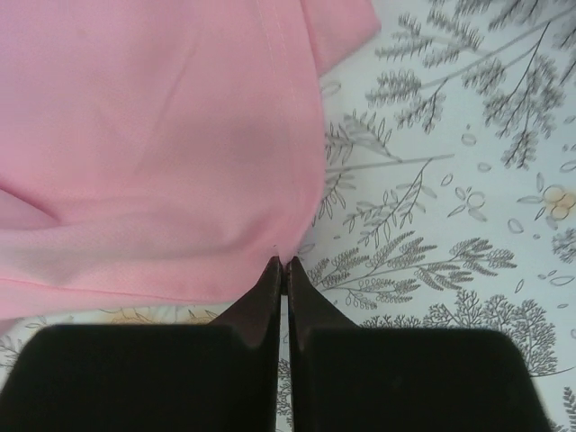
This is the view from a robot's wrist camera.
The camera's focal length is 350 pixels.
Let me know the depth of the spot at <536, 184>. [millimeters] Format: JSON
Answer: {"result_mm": 167}
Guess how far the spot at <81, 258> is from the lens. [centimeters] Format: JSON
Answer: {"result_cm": 17}
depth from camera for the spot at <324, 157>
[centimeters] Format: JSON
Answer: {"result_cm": 16}
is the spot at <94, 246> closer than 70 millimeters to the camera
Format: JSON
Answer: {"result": false}
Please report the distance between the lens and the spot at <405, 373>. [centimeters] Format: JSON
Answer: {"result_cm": 3}
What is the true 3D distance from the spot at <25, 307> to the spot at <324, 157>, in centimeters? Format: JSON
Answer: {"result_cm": 17}
